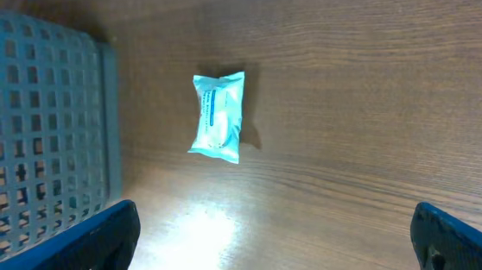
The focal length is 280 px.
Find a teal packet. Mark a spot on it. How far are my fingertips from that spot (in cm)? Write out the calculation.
Where the fingertips would meet: pixel (273, 216), depth ≈ 9.5 cm
Teal packet: pixel (219, 91), depth ≈ 37.9 cm
Forward = object depth - fingertip depth = 37.9 - 9.5 = 28.4 cm
Right of the fingertips ≈ -7.3 cm
Down from the fingertips ≈ -6.4 cm
Total distance = √(forward² + right² + down²) = √(28.4² + (-7.3)² + (-6.4)²) = 30.0 cm
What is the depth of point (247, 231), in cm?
41.8
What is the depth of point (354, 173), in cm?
33.5
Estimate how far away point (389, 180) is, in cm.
31.6
